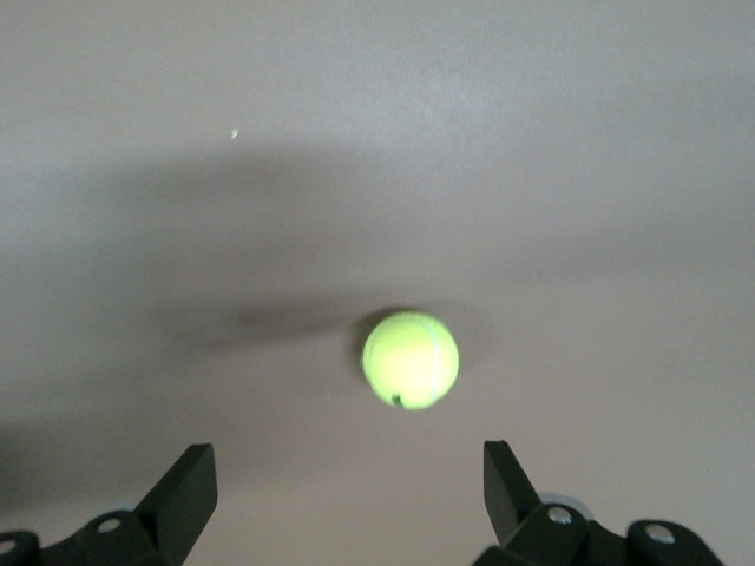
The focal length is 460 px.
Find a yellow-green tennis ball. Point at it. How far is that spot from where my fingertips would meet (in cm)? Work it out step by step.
Where the fingertips would meet: at (350, 451), depth ≈ 16.4 cm
Yellow-green tennis ball: at (409, 357), depth ≈ 30.3 cm
Ahead = object depth - fingertip depth = 30.3 - 16.4 = 13.9 cm
Right of the fingertips ≈ 3.0 cm
Down from the fingertips ≈ -1.1 cm
Total distance = √(ahead² + right² + down²) = √(13.9² + 3.0² + (-1.1)²) = 14.3 cm
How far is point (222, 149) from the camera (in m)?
0.303
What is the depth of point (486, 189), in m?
0.329
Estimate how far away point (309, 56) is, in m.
0.292
